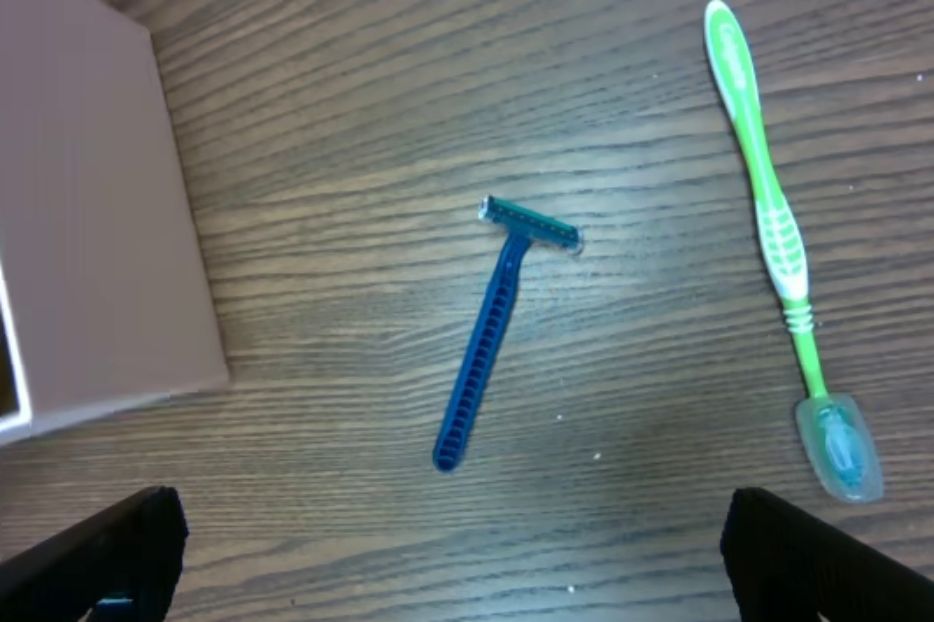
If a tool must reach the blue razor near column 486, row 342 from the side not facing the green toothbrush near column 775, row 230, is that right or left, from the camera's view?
left
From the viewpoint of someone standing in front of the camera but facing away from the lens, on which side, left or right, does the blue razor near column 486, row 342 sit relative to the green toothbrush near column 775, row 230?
left
